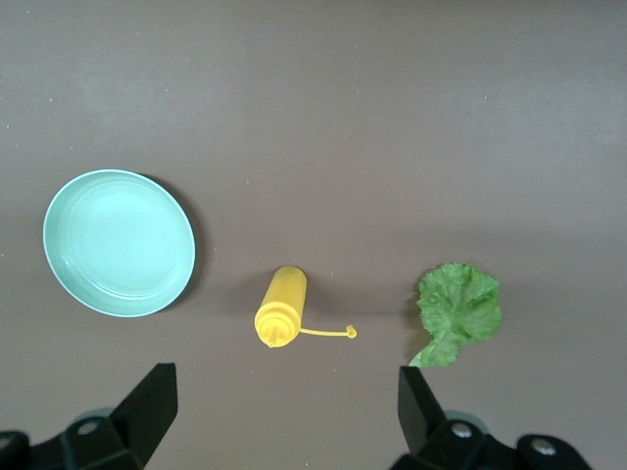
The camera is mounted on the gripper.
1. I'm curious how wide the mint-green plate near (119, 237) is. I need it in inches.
Close to 7.6 inches.
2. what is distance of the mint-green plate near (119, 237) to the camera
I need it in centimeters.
Somewhere near 50.5 centimeters.
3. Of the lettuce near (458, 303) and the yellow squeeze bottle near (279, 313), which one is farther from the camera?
The lettuce is the more distant one.
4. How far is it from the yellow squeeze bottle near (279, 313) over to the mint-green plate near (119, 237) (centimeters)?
About 27.3 centimeters.
